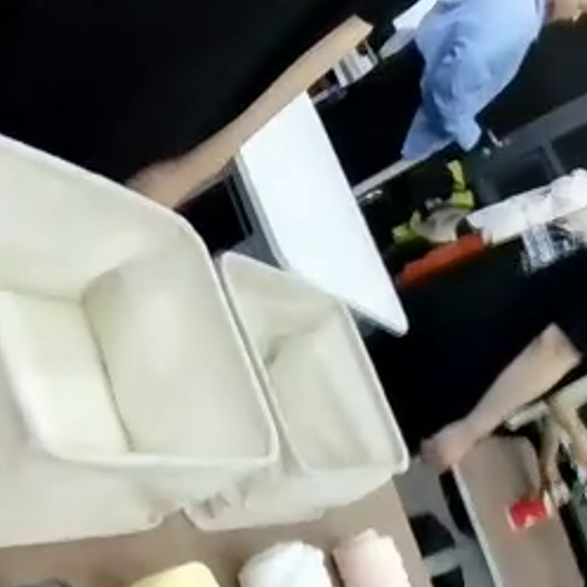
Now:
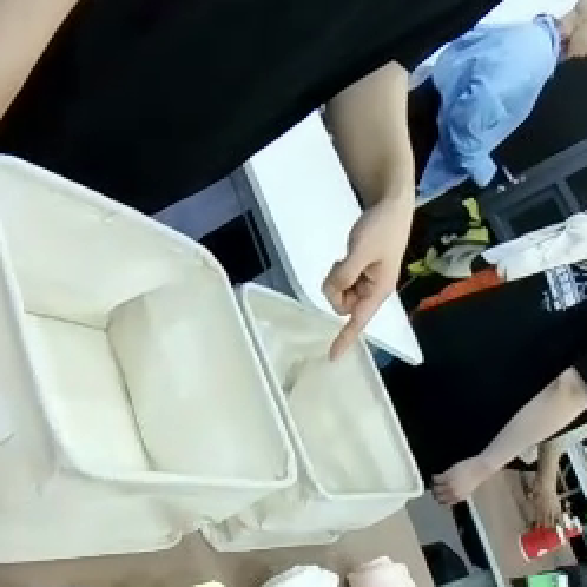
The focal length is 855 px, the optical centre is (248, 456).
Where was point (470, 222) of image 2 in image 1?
[454, 186]
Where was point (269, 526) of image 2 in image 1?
[252, 504]
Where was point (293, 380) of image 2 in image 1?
[275, 352]
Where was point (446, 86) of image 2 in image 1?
[430, 49]
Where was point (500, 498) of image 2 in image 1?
[488, 467]
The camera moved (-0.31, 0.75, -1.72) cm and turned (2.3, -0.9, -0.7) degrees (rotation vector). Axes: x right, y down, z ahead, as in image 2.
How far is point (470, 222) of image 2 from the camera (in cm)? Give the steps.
Match in image 1: (454, 186)
Lens distortion: too large to triangulate
Depth by eye ≈ 486.7 cm
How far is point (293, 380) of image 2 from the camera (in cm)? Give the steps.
Match in image 1: (275, 352)
Lens distortion: small
Corrected for the turn = (275, 352) rotated by (-2.3, 0.9, 0.7) degrees = (289, 387)
Parallax in y = 387 - 380 = 7 px, too small to triangulate
Depth by eye ≈ 100.5 cm
